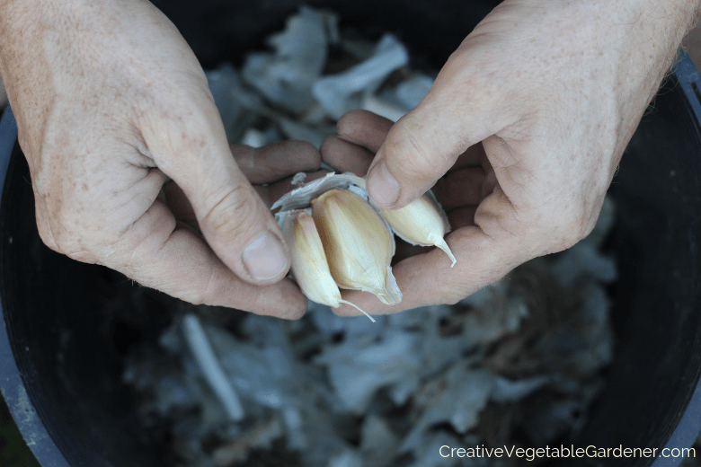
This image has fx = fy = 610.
Question: What does the garlic clove with papery skin at (356, 244) measure lengthwise? No need to be exact.
Answer: approximately 39 millimeters

Question: Check whether the width of the garlic clove with papery skin at (356, 244) is under 51 millimeters.
Answer: yes

Question: need width of the garlic bulb at (352, 236)
No need to be exact.
Answer: approximately 47 millimeters

Question: How far from the garlic clove with papery skin at (356, 244) is the garlic bulb at (352, 236)? No need to be exact.
Answer: approximately 3 millimeters

